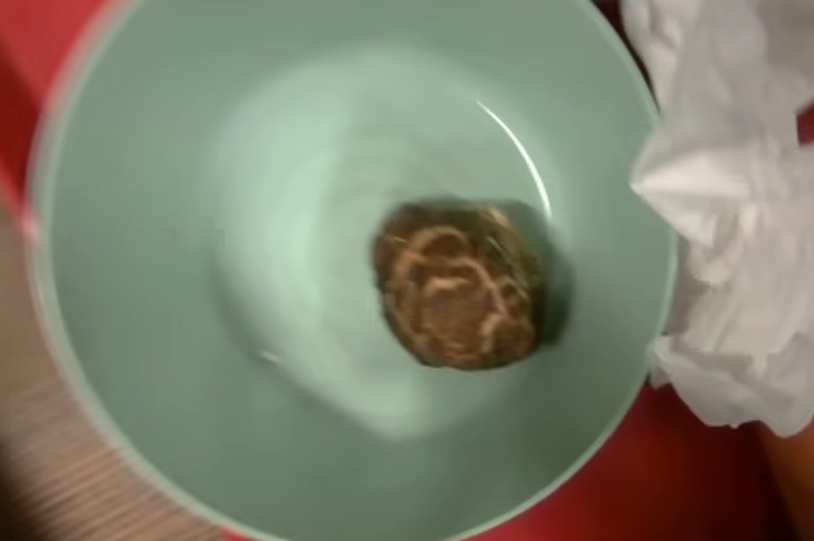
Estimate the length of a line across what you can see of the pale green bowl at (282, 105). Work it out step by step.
True size ≈ 11.5 cm
Edge pixels: (34, 267), (673, 267)
Size in pixels = 673 − 34 = 639 px
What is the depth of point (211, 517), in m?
0.133
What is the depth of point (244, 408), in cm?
15.9
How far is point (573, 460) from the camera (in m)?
0.126
